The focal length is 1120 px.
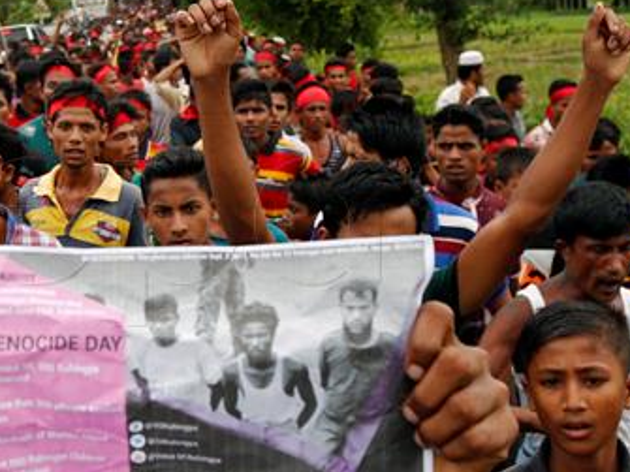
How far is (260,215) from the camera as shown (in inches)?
128

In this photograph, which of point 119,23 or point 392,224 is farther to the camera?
point 119,23

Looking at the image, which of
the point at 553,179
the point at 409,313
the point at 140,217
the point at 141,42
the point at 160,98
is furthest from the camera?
the point at 141,42

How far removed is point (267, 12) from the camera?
1840 centimetres

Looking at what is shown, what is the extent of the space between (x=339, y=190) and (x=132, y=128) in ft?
10.8

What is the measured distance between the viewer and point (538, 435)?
3.38 meters

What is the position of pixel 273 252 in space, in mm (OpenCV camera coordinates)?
(-57, 23, 1534)

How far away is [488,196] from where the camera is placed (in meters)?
5.57

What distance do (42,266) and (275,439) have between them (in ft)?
1.32

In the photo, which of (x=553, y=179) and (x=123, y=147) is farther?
(x=123, y=147)

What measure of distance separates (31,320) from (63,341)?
0.18 feet

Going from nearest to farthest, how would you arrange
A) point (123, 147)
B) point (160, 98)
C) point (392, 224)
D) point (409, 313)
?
1. point (409, 313)
2. point (392, 224)
3. point (123, 147)
4. point (160, 98)

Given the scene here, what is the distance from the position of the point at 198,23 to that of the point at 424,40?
1345 inches

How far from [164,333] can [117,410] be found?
0.41 ft

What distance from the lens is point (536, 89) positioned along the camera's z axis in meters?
20.3

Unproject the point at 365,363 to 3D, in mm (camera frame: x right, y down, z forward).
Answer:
(66, 172, 1531)

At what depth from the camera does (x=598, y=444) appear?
107 inches

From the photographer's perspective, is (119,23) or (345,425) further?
(119,23)

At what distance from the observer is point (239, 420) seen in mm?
1543

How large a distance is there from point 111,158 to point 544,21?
10.3 meters

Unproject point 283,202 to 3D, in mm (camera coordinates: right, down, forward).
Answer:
(-171, -178, 5882)

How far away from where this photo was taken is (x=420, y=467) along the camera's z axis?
1541 mm

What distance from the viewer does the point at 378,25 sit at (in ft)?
56.8
